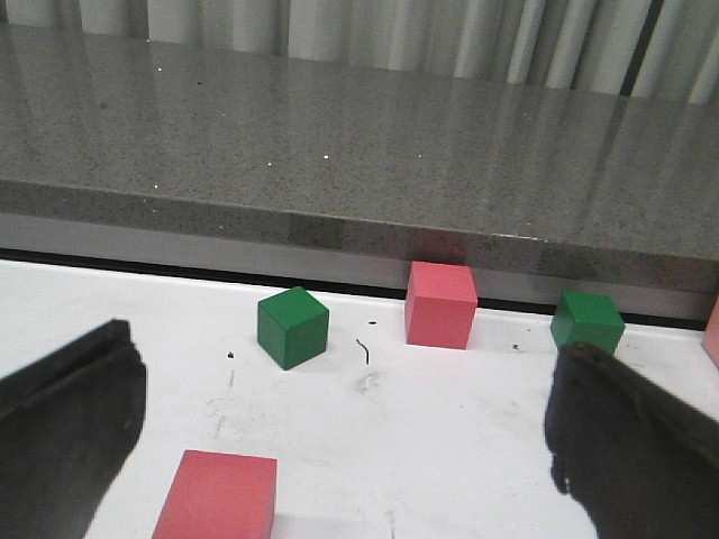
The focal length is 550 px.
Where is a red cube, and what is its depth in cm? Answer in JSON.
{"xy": [440, 305], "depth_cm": 51.3}
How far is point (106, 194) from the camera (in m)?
0.552
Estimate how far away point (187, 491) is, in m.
0.323
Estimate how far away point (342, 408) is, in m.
0.465
